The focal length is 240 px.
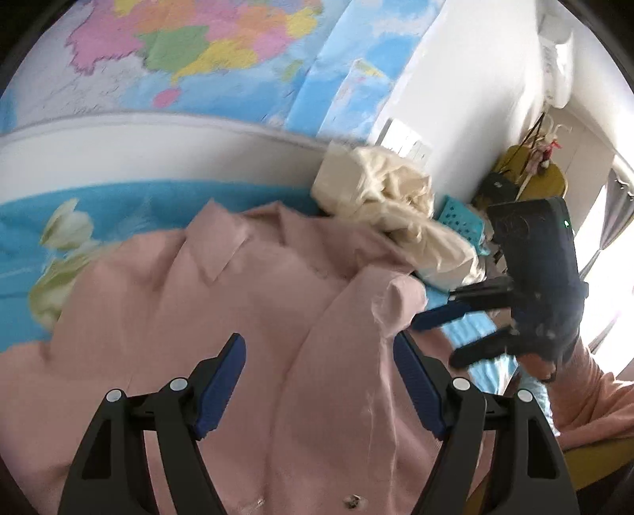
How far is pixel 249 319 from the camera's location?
22.4cm

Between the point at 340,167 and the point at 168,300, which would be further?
the point at 340,167

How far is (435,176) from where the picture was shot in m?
0.71

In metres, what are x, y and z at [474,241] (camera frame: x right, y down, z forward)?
(0.623, -0.132, 0.824)

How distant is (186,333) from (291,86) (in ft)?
1.18

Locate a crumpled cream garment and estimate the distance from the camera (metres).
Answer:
[388, 206], 0.376 metres

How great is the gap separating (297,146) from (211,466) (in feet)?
1.49

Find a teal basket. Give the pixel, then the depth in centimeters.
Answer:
[460,214], 84.4 centimeters

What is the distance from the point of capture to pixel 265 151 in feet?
1.20

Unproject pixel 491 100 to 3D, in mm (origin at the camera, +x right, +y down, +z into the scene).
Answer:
(657, -650, 568)

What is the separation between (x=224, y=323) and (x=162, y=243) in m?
0.11

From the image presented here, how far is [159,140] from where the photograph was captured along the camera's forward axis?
0.823ft

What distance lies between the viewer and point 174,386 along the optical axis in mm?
69

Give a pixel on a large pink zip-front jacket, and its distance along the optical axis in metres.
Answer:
[246,301], 0.234 metres

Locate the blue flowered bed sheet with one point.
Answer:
(131, 206)

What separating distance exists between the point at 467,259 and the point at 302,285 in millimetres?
354

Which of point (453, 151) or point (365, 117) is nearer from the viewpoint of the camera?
point (365, 117)

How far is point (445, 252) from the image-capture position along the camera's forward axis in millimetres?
411

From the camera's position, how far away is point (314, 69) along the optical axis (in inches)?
11.26

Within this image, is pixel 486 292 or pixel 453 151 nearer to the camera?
pixel 486 292

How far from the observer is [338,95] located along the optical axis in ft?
1.13
